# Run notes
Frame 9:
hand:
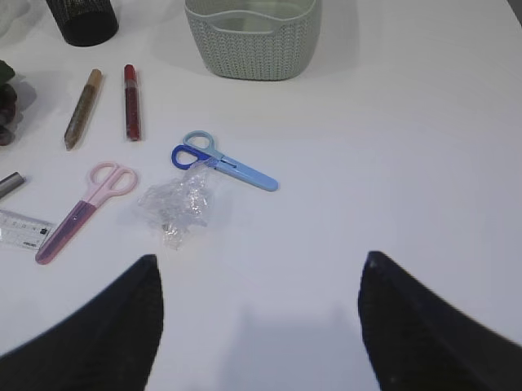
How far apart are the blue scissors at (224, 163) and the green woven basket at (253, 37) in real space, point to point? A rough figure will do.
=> approx. 14 cm
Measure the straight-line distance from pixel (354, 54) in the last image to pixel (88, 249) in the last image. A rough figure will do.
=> approx. 40 cm
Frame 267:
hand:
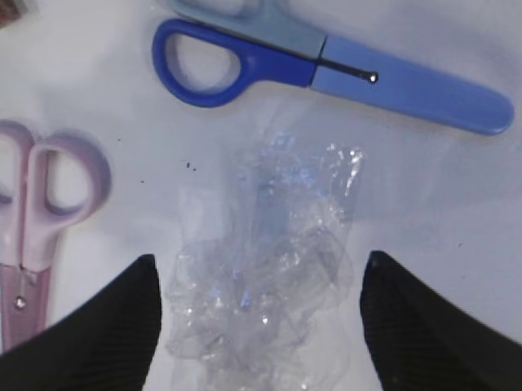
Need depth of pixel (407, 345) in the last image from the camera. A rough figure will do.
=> approx. 9 cm
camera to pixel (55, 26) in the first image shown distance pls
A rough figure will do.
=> approx. 60 cm
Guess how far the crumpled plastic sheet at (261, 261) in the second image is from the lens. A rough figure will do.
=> approx. 16 cm
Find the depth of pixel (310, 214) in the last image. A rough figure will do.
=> approx. 15 cm
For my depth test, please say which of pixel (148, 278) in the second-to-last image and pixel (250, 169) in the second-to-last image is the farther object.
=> pixel (250, 169) in the second-to-last image
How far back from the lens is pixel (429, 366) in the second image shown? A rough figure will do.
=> approx. 8 cm
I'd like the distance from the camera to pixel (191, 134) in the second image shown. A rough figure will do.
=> approx. 15 cm
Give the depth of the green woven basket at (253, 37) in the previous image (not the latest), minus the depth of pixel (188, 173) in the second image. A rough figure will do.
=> 29 cm
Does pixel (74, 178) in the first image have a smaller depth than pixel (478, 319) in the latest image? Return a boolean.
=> false
